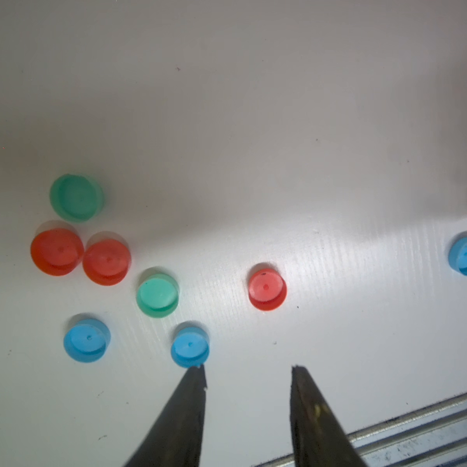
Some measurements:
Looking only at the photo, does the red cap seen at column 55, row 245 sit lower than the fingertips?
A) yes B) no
B)

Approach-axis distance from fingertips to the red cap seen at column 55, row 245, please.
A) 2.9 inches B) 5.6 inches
A)

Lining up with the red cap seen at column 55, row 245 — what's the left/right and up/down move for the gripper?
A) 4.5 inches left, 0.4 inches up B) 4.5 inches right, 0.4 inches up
A)

